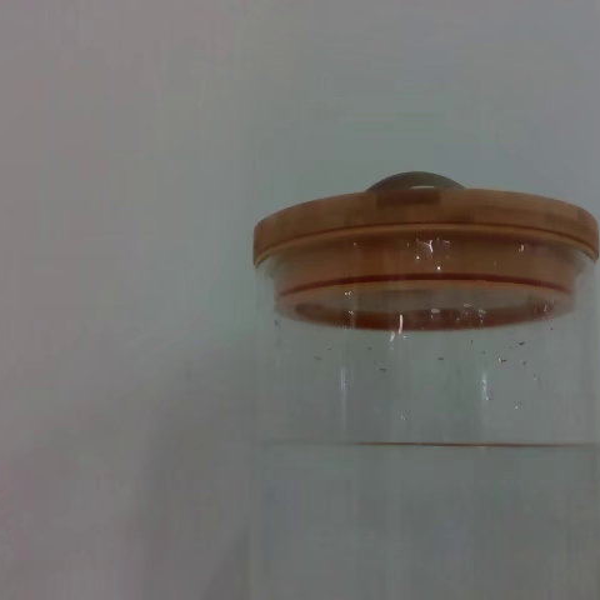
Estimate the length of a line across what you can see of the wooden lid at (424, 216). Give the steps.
Real span ~ 12.8 cm
Edge pixels: (263, 219), (589, 214)
Span in pixels = sqrt((589 - 263)**2 + (219 - 214)**2) = 326 px
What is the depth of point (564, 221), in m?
0.28
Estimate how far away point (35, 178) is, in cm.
42.1
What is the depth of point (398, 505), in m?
0.29
